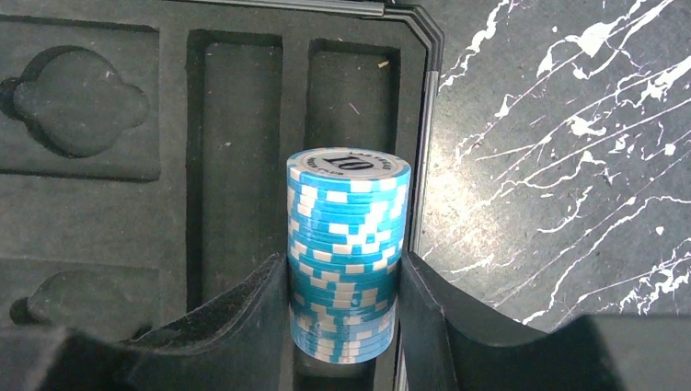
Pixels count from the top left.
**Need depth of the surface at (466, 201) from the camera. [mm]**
About 235mm from the camera.

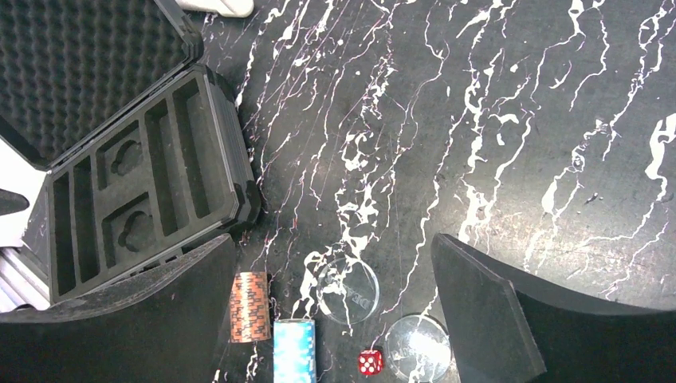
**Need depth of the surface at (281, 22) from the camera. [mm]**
About 443mm from the camera.

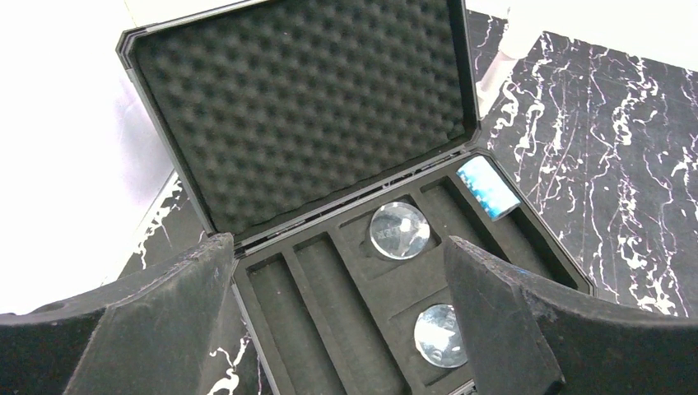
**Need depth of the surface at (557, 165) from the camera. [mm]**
About 490mm from the camera.

